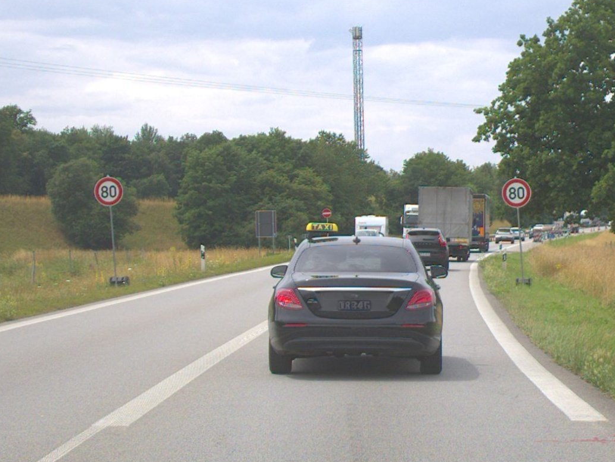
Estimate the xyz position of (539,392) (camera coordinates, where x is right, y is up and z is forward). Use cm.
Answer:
(218, -150, 1910)

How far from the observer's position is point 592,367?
2202 centimetres

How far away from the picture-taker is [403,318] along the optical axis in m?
19.8

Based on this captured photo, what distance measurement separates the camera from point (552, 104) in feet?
248

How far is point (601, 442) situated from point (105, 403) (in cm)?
520

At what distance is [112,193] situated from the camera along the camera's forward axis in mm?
53127

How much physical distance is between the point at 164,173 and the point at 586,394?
35808 mm

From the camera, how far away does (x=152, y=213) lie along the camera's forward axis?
53447 mm

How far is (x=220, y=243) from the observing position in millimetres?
70024

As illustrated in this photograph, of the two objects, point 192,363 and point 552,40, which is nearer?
point 192,363

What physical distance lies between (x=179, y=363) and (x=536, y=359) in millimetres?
4293

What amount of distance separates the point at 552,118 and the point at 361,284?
5597 centimetres

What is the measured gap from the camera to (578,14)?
252ft

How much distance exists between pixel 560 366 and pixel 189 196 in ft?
103

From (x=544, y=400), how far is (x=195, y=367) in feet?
17.7

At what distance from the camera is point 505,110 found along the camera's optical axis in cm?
7561

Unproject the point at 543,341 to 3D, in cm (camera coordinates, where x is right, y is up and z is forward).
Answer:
(325, -150, 2804)

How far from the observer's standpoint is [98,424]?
15738 millimetres

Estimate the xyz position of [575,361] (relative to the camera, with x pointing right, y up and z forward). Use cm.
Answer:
(310, -150, 2350)
